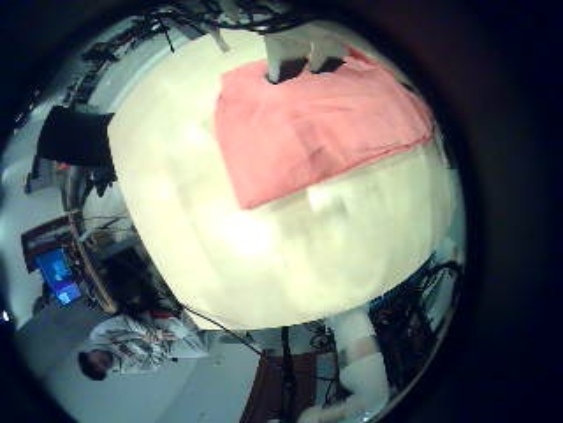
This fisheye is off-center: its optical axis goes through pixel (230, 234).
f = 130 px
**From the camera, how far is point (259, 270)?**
23.3 cm

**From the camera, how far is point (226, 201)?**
21.2 cm

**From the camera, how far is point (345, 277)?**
18.2 cm

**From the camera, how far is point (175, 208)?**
25.0 cm

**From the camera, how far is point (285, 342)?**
24.8 cm

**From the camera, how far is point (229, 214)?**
21.7 cm

